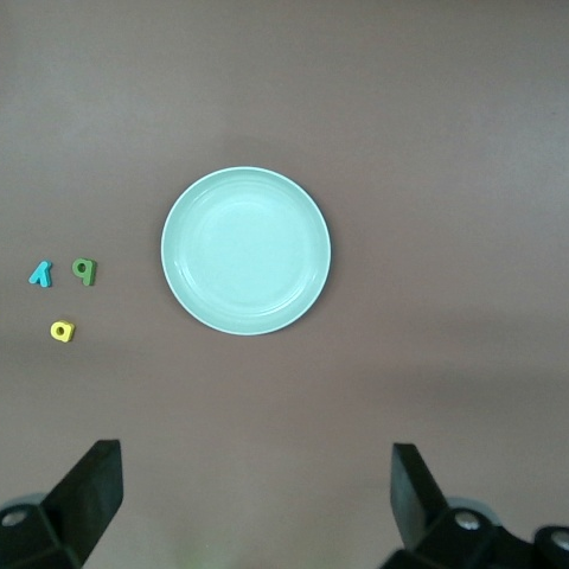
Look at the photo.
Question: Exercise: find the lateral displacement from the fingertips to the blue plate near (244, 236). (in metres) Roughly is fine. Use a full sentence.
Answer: The left/right gap between the gripper fingers and the blue plate measures 0.04 meters left.

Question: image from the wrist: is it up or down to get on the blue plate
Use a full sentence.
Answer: To point straight at the blue plate, the robot's hand shifts in its camera picture up.

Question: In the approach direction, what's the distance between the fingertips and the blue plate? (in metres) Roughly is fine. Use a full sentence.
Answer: To be level with the blue plate, the gripper must still advance 0.40 meters.

